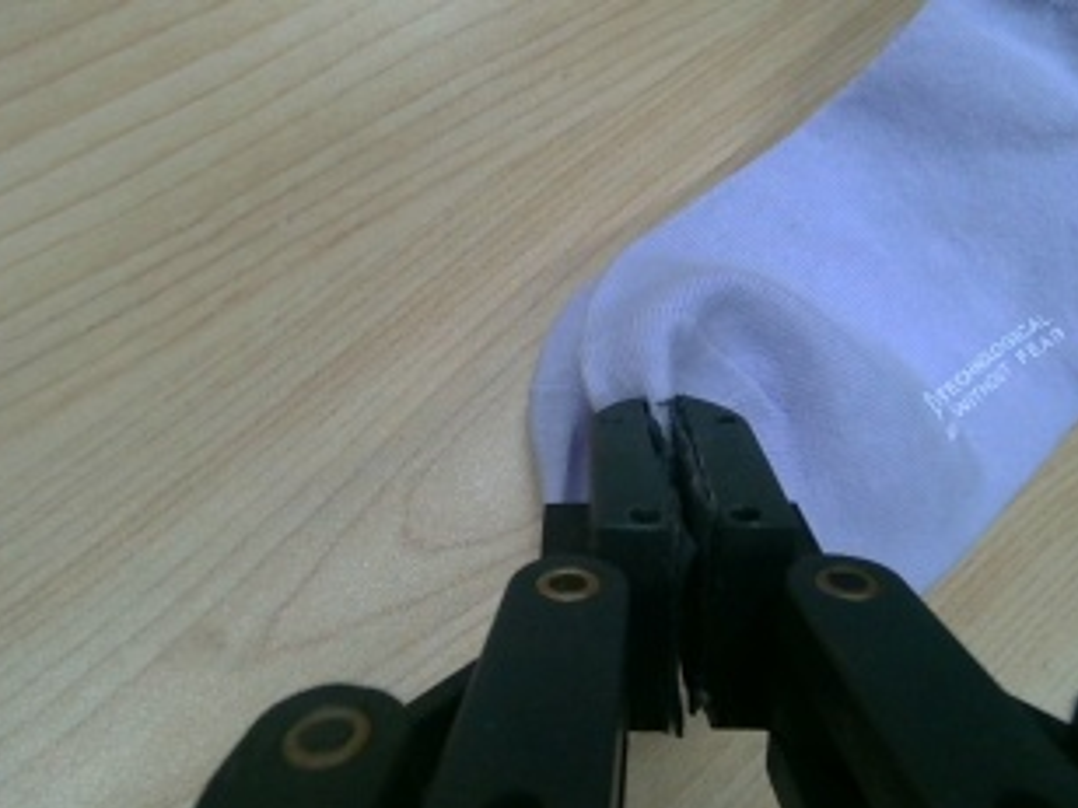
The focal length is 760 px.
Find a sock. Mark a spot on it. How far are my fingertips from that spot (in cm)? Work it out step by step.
Where the fingertips would meet: pixel (646, 470), depth ≈ 11.4 cm
Sock: pixel (1048, 187), depth ≈ 15.4 cm
Ahead = object depth − fingertip depth = 15.4 − 11.4 = 4.0 cm
Right of the fingertips ≈ 8.6 cm
Down from the fingertips ≈ -5.5 cm
Straight-line distance = √(ahead² + right² + down²) = √(4.0² + 8.6² + (-5.5)²) = 11.0 cm
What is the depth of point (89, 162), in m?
0.149
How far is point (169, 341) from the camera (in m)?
0.139
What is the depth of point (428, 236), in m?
0.153
